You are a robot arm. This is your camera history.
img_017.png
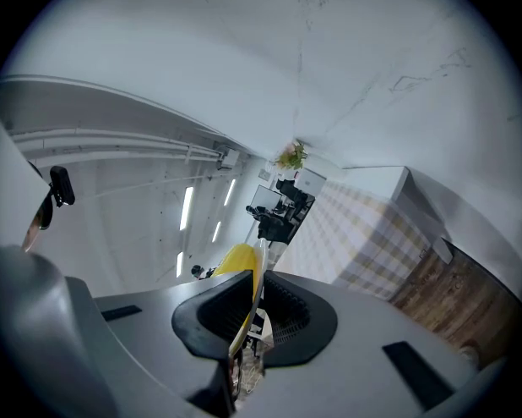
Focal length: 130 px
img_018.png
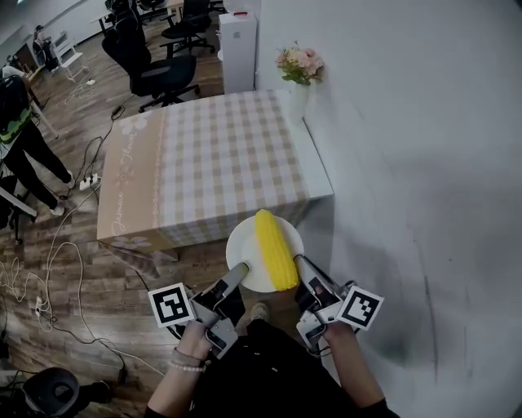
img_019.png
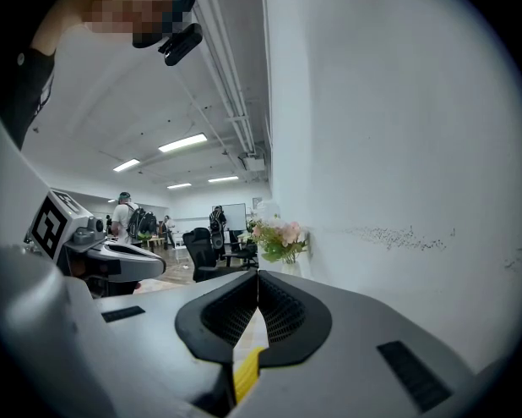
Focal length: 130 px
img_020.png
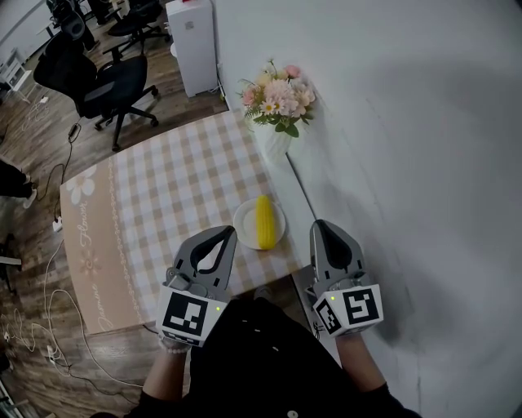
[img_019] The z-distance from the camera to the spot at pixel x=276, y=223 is 0.32 m.
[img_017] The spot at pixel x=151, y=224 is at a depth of 2.68 m.
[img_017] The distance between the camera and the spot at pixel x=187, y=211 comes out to 3.19 m.
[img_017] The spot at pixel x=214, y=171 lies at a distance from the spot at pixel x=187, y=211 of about 1.79 m.
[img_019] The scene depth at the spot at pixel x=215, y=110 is 2.31 m.
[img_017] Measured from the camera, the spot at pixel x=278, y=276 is 0.09 m away.
